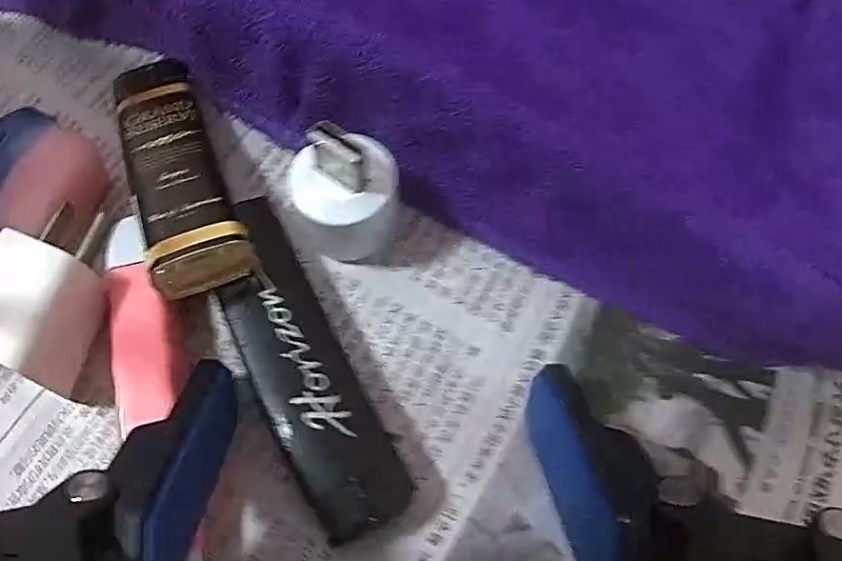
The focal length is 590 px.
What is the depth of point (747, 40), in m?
0.180
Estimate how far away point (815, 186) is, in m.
0.127
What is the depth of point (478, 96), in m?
0.116
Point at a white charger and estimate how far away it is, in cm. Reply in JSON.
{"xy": [30, 294], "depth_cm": 10.7}
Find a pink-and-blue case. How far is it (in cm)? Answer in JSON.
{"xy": [30, 166], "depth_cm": 13.0}
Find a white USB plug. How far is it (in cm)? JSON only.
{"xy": [344, 185], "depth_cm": 12.2}
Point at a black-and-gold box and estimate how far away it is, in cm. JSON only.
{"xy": [177, 185], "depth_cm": 12.7}
